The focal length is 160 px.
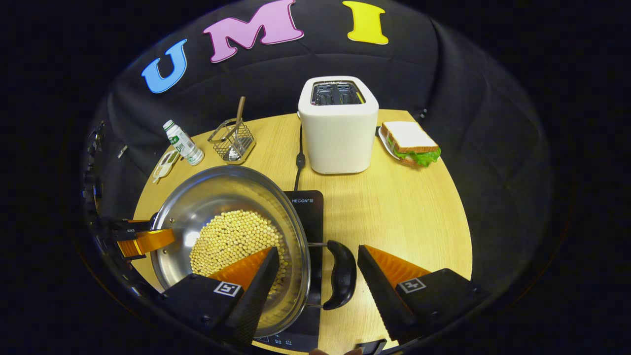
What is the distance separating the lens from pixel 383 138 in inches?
13.40

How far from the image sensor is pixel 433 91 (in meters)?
0.498

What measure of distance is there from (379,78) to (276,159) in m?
0.558

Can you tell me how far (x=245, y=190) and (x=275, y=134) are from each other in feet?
0.976

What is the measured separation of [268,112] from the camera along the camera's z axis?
62.2 cm

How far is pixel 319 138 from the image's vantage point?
23.4 cm

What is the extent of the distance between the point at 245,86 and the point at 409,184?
68.4 centimetres

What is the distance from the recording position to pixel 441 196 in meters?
0.251

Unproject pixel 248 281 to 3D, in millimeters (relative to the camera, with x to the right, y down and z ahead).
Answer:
(-46, 78, 81)

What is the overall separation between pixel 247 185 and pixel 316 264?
152 mm

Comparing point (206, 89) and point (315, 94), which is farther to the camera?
point (206, 89)

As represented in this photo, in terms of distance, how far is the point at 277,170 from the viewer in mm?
361

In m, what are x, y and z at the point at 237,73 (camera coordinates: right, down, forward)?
(-0.311, -0.483, 0.430)

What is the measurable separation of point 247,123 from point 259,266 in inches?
22.93

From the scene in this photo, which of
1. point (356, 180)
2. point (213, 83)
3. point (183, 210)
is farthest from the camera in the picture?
point (213, 83)

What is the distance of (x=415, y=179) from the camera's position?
0.285m

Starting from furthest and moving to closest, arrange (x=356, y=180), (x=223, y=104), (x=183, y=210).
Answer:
(x=223, y=104)
(x=356, y=180)
(x=183, y=210)

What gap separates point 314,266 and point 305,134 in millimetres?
220

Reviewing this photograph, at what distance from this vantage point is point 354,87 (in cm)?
25.1

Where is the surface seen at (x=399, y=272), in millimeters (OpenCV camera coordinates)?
(59, 73, 84)

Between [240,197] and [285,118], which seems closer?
[240,197]

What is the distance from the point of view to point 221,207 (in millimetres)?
231
